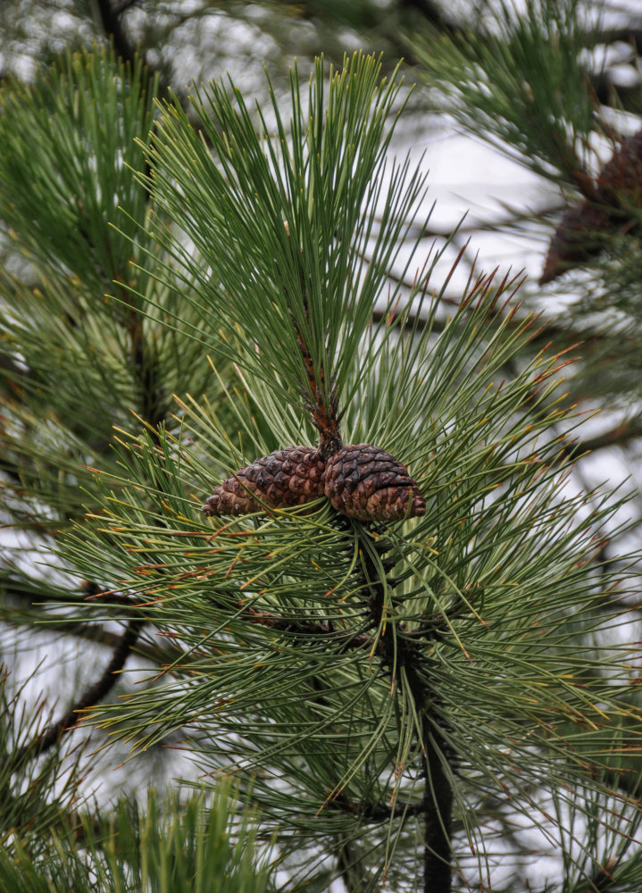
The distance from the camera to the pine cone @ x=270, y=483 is 85.0 cm.
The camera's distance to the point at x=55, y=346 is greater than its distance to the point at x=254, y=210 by 36.4 cm.
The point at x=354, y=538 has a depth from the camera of 85.4 cm.
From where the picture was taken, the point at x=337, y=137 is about 82.5 cm away.
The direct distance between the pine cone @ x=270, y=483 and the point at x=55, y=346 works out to 42.5 cm.
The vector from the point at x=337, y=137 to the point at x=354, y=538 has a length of 26.2 cm.
